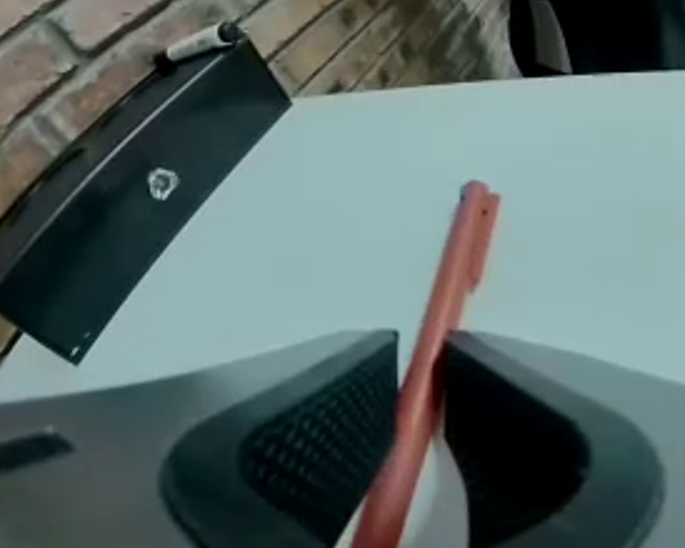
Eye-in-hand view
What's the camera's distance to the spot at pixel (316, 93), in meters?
0.478 meters.
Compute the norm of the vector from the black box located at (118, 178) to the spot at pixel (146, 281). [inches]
I'd say 2.6 inches.
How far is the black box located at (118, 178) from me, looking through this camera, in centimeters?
Depth: 22.2 centimeters.
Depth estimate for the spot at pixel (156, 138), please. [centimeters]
It's roughly 23.0 centimeters from the lens.
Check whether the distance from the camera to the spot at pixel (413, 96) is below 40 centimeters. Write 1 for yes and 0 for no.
1
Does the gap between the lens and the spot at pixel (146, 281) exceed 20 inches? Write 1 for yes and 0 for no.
0
